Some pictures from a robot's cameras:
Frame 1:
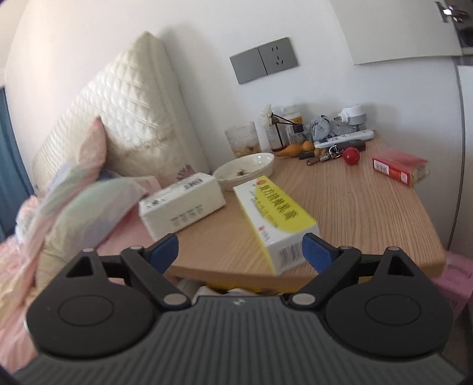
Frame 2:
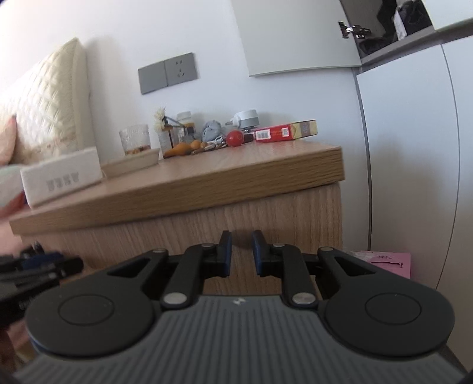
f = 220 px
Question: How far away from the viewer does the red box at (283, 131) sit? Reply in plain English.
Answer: 26.6 cm or so.

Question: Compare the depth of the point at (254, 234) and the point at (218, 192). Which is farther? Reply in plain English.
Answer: The point at (218, 192), by depth.

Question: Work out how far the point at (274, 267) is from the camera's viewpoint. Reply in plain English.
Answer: Looks like 9.1 cm.

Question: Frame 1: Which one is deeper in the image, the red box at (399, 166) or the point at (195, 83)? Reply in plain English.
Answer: Farther: the point at (195, 83)

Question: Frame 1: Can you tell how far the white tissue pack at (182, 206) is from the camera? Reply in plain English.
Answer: Estimated at 32.9 cm.

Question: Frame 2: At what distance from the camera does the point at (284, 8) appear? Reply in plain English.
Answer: 45.7 cm, roughly.

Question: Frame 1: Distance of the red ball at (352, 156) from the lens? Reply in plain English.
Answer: 33.6 cm.

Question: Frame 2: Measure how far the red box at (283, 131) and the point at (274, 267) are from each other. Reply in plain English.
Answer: Around 20.7 cm, point to point.

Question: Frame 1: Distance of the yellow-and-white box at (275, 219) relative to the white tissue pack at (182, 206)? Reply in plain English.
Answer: Approximately 17.1 cm.

